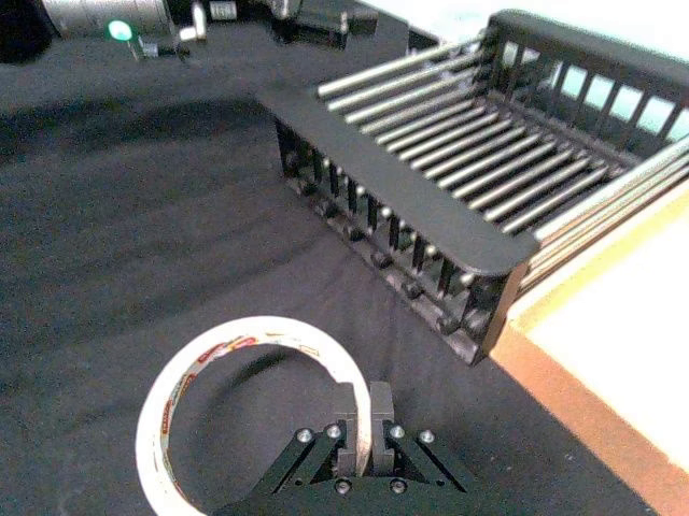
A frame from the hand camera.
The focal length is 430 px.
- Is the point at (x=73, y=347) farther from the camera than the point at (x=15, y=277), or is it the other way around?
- The point at (x=15, y=277).
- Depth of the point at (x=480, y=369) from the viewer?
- Approximately 23.3 cm.
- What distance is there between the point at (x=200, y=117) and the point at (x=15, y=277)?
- Approximately 23.4 cm.
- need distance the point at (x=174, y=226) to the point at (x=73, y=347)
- Approximately 11.2 cm.
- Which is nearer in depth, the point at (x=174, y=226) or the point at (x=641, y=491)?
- The point at (x=641, y=491).
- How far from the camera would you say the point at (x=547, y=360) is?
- Approximately 20.2 cm.
